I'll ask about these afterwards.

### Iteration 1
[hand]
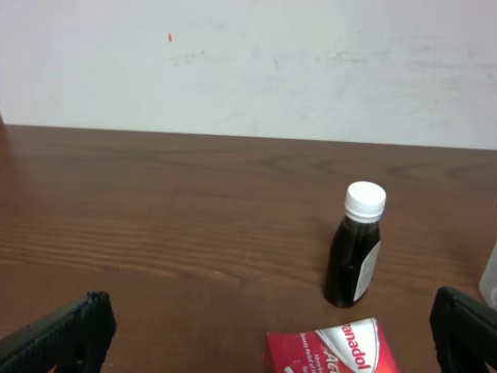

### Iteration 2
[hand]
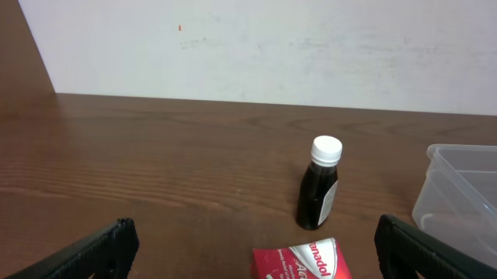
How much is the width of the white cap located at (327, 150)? Somewhere near 29 mm.
